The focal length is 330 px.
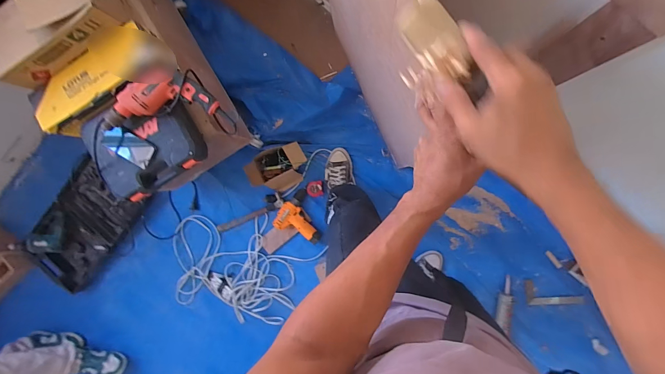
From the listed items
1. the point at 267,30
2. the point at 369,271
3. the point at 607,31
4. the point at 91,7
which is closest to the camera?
the point at 369,271

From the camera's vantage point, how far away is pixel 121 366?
56.49 inches

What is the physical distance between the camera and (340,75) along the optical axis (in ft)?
4.185

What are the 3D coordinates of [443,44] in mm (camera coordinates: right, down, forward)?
(110, -141, 322)

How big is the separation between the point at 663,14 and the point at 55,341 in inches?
80.87

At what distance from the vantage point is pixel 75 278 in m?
1.387

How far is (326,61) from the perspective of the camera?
127.9 cm

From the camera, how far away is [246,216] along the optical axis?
1.365 m

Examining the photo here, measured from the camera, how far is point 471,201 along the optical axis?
1.268m

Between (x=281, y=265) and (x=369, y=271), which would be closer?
(x=369, y=271)

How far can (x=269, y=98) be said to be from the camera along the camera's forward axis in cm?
128.9

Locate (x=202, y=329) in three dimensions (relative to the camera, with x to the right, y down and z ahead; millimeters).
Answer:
(-577, 632, 1441)

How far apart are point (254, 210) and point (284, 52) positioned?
0.661 m

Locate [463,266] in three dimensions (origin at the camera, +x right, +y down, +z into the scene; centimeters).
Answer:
(51.4, 31.1, 127.8)

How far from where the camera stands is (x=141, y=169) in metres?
0.900

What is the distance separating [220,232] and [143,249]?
0.336 metres

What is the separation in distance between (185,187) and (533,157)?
4.413ft

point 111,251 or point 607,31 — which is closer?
point 607,31

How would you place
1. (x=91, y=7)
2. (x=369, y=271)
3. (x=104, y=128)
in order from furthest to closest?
1. (x=104, y=128)
2. (x=91, y=7)
3. (x=369, y=271)

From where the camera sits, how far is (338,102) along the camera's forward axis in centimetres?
127.3

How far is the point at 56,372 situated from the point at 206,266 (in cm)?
72.6

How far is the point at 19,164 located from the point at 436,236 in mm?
1737
